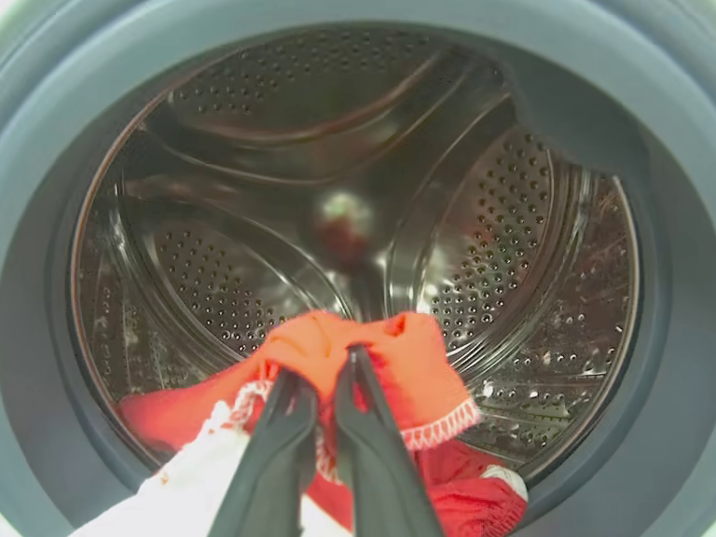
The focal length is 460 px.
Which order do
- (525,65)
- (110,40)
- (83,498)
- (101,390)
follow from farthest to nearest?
(101,390)
(83,498)
(525,65)
(110,40)

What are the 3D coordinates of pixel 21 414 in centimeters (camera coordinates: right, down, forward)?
(-14.8, 6.4, 18.2)

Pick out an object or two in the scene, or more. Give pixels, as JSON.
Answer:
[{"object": "red clothes", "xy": [418, 374]}]

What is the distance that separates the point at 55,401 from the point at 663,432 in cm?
28.6

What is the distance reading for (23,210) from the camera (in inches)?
5.83

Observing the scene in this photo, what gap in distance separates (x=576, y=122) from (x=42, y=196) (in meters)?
0.192

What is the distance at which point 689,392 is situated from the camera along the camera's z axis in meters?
0.187

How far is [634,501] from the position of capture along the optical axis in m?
0.207

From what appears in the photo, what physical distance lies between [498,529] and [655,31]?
0.820 feet

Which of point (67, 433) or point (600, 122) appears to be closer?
point (600, 122)

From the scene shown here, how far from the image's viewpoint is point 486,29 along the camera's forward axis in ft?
0.429

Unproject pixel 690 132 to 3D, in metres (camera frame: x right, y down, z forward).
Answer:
(0.097, -0.039, 0.140)

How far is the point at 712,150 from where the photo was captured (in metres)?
0.142

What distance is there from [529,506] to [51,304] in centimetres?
28.2

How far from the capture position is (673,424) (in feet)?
0.640

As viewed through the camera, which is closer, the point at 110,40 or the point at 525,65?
the point at 110,40

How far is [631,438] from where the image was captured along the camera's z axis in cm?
21.5

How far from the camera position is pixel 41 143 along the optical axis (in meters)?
0.135
